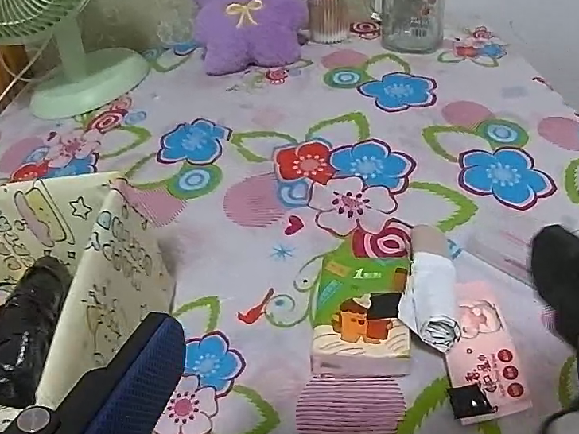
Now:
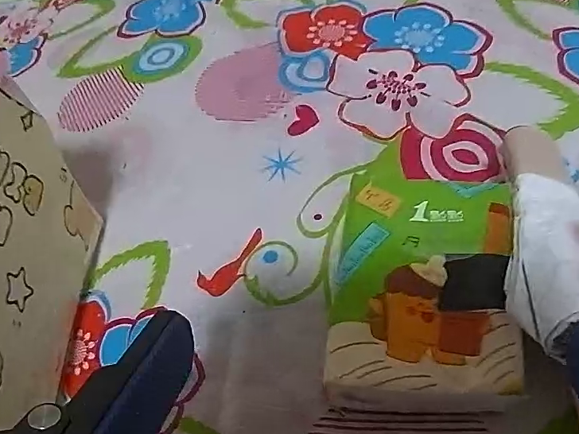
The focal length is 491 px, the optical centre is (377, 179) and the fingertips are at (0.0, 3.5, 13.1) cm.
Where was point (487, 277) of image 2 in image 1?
[391, 303]
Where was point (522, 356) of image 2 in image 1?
[409, 340]
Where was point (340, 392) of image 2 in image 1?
[319, 362]
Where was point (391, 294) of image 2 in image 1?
[343, 312]
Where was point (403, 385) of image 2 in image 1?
[348, 352]
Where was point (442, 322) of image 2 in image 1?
[368, 324]
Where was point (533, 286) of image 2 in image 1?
[417, 308]
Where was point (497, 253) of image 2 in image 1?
[397, 292]
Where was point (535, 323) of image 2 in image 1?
[417, 326]
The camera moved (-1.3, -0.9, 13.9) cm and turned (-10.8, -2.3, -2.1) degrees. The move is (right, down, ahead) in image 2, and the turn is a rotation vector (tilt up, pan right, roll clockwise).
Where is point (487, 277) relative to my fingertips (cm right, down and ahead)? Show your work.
Match in image 1: (391, 303)
Lens distortion: small
Without the rotation = (391, 303) rotated by (10.8, 2.3, 2.1) degrees = (407, 209)
Disparity in x = 407 - 487 = -80 px
Pixels from centre = 407 - 377 = 30 px
Depth = (focal length * move right - pixels from centre * move ahead) / disparity = (491 * (-1.3) - 30 * 13.9) / (-80) = (-638.3 - 417) / (-80) = -1055.3 / (-80) = 13.2 cm
Right of the camera ≈ 3.1 cm
Down from the camera ≈ 2.7 cm
From the fingertips = (right, down, depth) - fingertips = (3.1, 2.7, 13.2) - (0.0, 3.5, 13.1) = (3.1, -0.8, 0.1) cm
Between the fingers? maybe
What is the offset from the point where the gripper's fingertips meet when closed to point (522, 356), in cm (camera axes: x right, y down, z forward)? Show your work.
Match in image 1: (409, 340)
Lens distortion: noticeable, but triangulation still works here
Without the rotation = (409, 340) rotated by (10.8, 2.3, 2.1) degrees = (423, 244)
Disparity in y = 244 - 356 = -112 px
Pixels from centre = 244 - 179 = 65 px
Depth = (focal length * move down - pixels from centre * move ahead) / disparity = (491 * (-0.9) - 65 * 13.9) / (-112) = (-441.9 - 903.5) / (-112) = -1345.4 / (-112) = 12.0 cm
Right of the camera ≈ 3.9 cm
Down from the camera ≈ 4.7 cm
From the fingertips = (right, down, depth) - fingertips = (3.9, 4.7, 12.0) - (0.0, 3.5, 13.1) = (3.9, 1.2, -1.1) cm
Between the fingers? maybe
